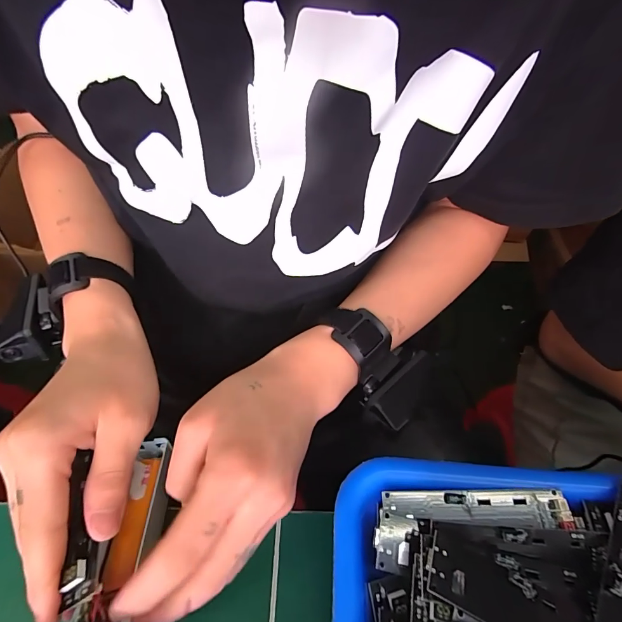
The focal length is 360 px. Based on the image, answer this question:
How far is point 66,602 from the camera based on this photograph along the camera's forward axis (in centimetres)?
16.9

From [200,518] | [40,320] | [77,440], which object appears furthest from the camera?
[40,320]

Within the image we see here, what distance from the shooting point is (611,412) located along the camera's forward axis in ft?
1.440

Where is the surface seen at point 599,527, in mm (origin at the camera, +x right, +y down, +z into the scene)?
(145, 108, 182)

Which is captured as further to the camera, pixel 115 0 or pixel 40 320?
pixel 40 320

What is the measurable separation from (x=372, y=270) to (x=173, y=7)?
20.2 centimetres

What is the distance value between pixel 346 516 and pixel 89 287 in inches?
8.77

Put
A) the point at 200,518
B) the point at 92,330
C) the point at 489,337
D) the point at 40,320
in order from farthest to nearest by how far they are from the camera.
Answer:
the point at 489,337 → the point at 40,320 → the point at 92,330 → the point at 200,518

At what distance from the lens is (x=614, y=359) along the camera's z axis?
0.947 feet

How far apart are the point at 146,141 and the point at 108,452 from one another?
18.5 cm

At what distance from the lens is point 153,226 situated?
11.75 inches

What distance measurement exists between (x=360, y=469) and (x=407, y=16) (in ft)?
0.730

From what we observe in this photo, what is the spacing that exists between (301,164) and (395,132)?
0.067 meters

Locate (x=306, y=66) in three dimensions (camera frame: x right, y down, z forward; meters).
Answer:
(-0.003, -0.130, 0.194)

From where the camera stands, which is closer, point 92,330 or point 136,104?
point 136,104

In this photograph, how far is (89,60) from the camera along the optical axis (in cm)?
19.5

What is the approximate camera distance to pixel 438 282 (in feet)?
0.972

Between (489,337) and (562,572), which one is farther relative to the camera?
(489,337)

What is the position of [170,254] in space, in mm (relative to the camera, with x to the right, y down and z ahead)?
(-113, -45, 294)

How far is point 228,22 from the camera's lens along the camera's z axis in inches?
7.21

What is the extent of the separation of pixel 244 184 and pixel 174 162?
1.86 inches

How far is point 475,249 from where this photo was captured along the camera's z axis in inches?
12.05

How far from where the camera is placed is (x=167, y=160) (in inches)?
9.45
